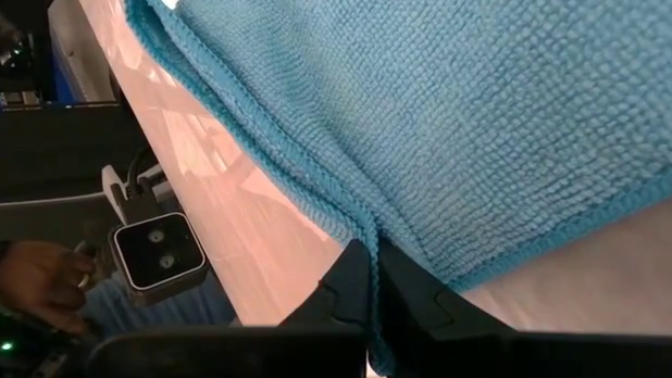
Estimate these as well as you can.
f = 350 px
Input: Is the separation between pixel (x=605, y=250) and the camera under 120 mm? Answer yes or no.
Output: yes
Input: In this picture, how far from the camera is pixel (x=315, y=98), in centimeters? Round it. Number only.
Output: 12
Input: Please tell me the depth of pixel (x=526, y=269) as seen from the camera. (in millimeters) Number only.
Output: 87
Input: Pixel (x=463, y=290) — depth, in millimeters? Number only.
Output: 97
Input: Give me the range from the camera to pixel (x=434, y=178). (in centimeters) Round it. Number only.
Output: 10
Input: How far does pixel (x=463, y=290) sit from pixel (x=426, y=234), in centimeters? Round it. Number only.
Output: 2
